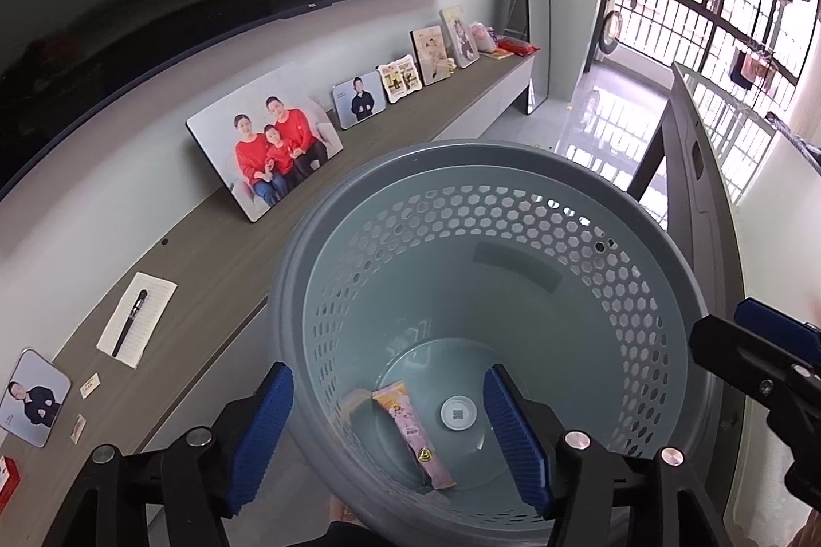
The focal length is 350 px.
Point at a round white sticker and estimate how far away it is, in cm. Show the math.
Pixel: (458, 413)
Edge pixels: (445, 426), (472, 399)
Apparent size = sqrt((472 - 445)^2 + (426 - 399)^2) = 38 px
Real size: about 4.2 cm
Distance = focal length * real size / apparent size = 350 * 4.2 / 38 = 38.7 cm
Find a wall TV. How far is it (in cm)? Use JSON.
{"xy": [131, 39], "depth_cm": 31.5}
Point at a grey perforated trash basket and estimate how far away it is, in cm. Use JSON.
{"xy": [446, 154], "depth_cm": 23.7}
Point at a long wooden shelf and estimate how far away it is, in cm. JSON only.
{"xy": [228, 263], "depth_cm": 59.2}
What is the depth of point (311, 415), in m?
0.132
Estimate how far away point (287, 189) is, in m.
0.693
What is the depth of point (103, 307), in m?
0.529
